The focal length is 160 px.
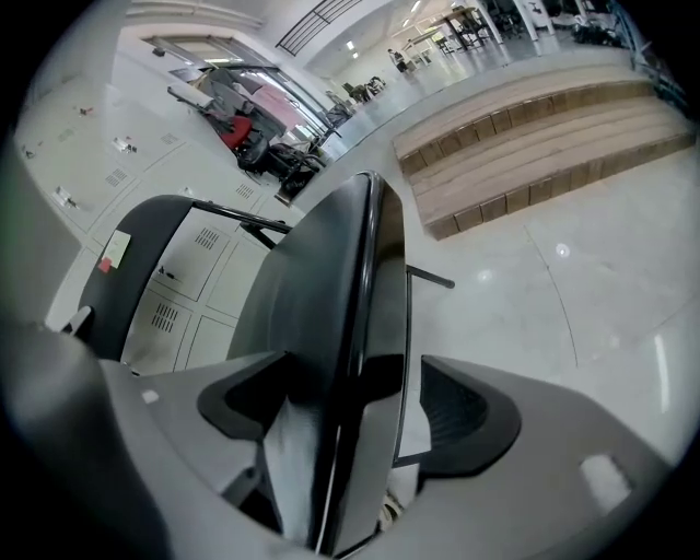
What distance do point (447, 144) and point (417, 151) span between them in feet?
0.434

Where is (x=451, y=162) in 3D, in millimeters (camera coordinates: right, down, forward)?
(391, -455, 528)

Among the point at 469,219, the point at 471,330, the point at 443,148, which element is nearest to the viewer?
the point at 471,330

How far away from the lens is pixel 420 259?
1.873 feet

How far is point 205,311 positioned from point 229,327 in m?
0.091

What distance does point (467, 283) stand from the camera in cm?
42.5

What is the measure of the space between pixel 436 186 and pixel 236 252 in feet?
2.538

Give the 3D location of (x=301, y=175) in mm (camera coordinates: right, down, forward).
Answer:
(-442, -846, 1232)

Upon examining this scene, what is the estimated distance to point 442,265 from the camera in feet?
1.660

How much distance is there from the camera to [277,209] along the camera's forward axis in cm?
72.1

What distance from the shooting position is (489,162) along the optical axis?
0.407 meters

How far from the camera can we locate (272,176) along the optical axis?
122.2 cm

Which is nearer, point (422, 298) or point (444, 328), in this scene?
point (444, 328)

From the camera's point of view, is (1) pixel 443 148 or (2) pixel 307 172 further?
(2) pixel 307 172

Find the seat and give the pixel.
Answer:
(351, 316)

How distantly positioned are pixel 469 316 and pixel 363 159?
102.1 centimetres

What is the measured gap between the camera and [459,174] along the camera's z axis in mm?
479

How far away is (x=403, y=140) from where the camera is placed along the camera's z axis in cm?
67.1
